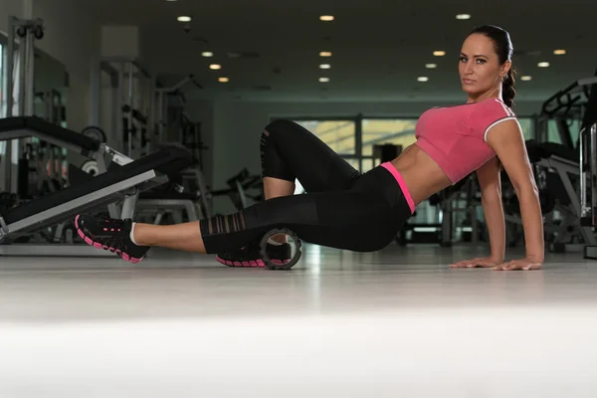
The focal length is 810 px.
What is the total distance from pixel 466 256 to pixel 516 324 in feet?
11.6

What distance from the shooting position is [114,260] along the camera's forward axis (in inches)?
138

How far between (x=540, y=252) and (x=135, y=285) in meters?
1.22

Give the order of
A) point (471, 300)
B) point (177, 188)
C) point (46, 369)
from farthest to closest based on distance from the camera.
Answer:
point (177, 188), point (471, 300), point (46, 369)

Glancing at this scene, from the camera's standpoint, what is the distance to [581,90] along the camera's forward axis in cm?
624

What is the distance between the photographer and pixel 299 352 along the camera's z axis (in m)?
1.13

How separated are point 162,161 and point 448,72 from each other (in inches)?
396

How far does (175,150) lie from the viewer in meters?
3.69

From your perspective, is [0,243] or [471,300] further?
[0,243]

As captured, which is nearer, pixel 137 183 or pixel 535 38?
pixel 137 183

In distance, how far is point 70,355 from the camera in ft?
3.53

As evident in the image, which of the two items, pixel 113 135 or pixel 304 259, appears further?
pixel 113 135

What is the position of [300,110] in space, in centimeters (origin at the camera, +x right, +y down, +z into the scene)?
(5, -181, 1672)

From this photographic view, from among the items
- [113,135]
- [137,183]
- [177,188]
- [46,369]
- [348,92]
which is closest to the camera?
[46,369]

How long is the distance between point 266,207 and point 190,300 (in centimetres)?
85

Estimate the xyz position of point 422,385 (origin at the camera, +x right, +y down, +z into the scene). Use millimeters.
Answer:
(162, 244, 1064)

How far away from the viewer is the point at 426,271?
2.68m

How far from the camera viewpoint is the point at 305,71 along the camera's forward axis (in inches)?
515

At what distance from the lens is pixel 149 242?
93.9 inches

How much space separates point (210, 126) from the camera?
1650cm

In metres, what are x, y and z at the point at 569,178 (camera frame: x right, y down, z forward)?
(2.02, -0.15, 6.07)

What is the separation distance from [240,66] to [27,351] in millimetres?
11859

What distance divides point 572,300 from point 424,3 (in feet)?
25.6
